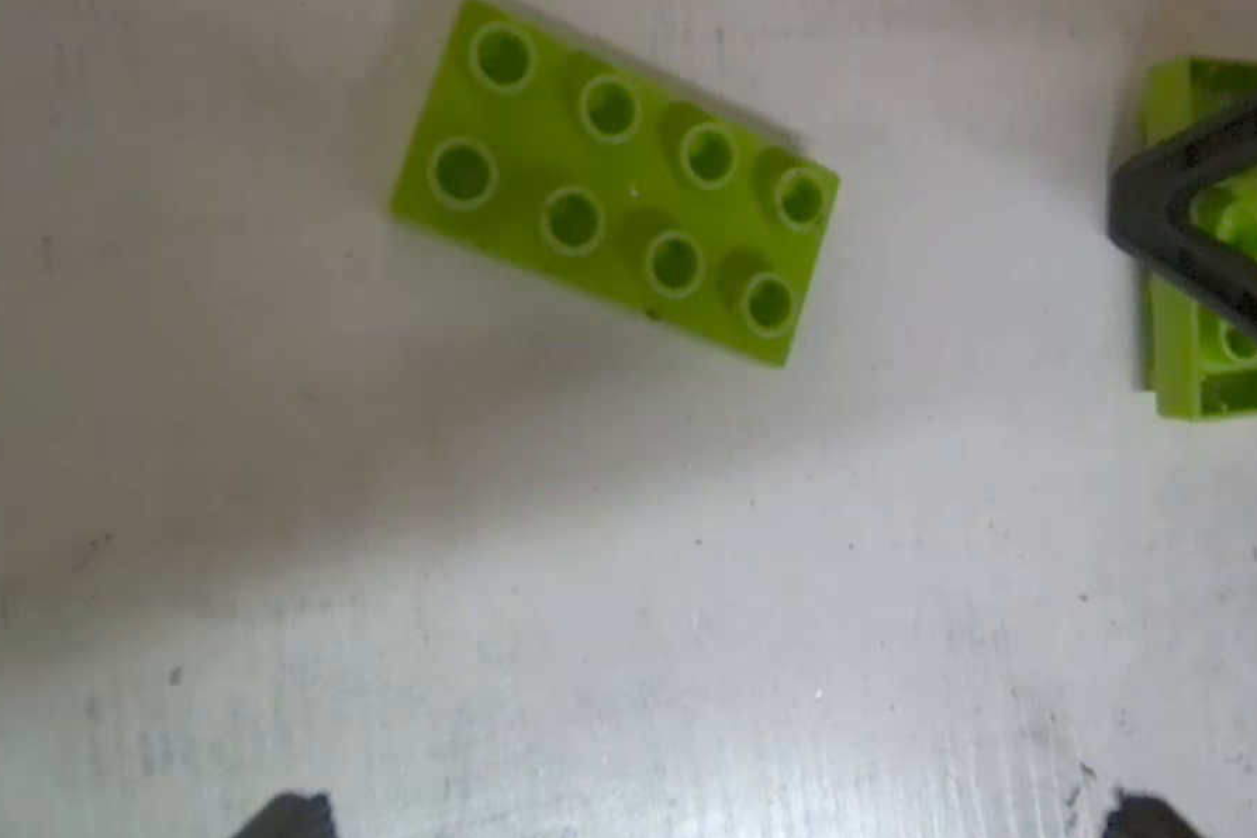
The estimate for the length of the loose brick at [617, 176] is 6 centimeters.
From the image, the width of the loose brick at [617, 176] is estimated at 3 centimeters.
The loose brick at [617, 176] lies at roughly 14 centimeters from the camera.
